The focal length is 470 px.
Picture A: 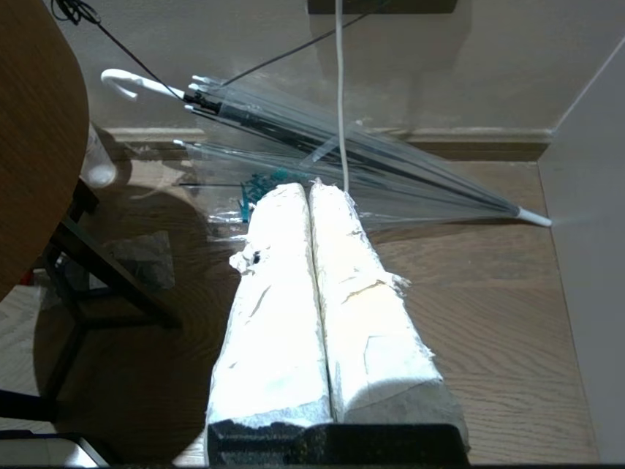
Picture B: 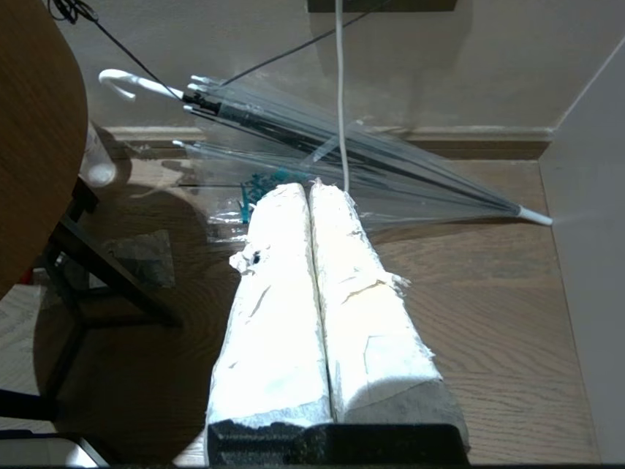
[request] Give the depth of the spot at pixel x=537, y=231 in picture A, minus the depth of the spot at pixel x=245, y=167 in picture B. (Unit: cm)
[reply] 11.3 centimetres
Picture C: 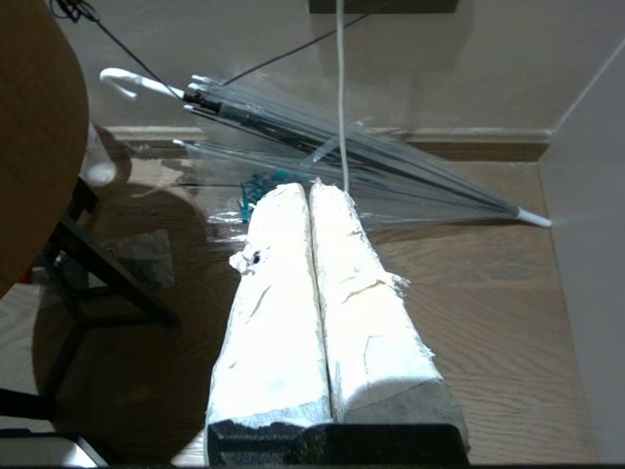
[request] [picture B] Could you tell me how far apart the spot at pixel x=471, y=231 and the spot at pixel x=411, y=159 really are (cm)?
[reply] 17.3 centimetres
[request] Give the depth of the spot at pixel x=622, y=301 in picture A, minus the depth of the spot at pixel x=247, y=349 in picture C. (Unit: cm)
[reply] 54.2 centimetres
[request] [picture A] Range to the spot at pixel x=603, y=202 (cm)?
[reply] 65.8 centimetres
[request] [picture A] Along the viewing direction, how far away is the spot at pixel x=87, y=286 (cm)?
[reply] 72.9 centimetres
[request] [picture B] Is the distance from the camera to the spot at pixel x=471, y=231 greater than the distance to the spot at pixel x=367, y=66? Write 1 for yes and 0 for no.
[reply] 1
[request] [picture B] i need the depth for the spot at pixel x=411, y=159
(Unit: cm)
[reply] 72.1 centimetres
